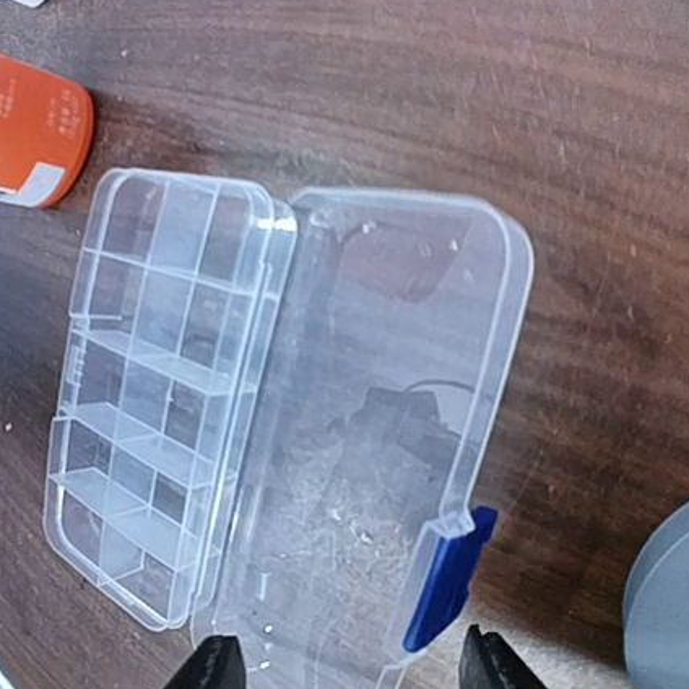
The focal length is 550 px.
Input: Avoiding the lid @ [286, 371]: gripper up or down in frame?
Output: Down
Input: Horizontal position check: is the blue latch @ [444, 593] right or left of the lid in the image?
Output: Right
Input: On screen, relative to the blue latch, is the lid up or down?
Output: Up
Input: Is the blue latch a place that the lid reaches by moving closer to the camera or farther from the camera?
Output: Closer
